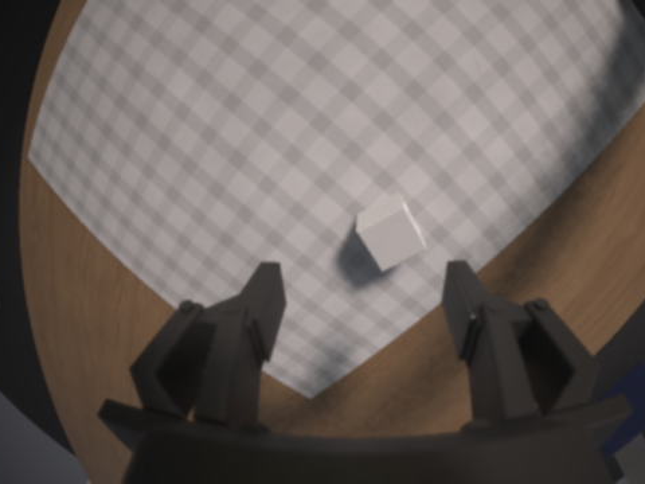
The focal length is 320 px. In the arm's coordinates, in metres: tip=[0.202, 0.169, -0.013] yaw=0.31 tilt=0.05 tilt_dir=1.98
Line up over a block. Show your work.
Block: pixel (390, 233)
Spot straight below the gripper: (364, 229)
Error right in the picture ≈ 0.013 m
Error up in the picture ≈ -0.002 m
Picture right, in the arm's axes = (cos(yaw), sin(yaw)) = (cos(0.31), sin(0.31)) = (0.952, 0.305)
Picture up, in the arm's axes = (-sin(yaw), cos(yaw)) = (-0.305, 0.952)
Move = error right · picture right + error up · picture up = 0.013 · (0.952, 0.305) + (-0.002) · (-0.305, 0.952) = (0.013, 0.002) m
New position = tip + move = (0.202, 0.169) + (0.013, 0.002) = (0.215, 0.171) m
Length of the move = √(0.013² + 0.002²) = 0.013 m
Lined up before moving (within 0.02 m)? 0.013 < 0.02, so yes
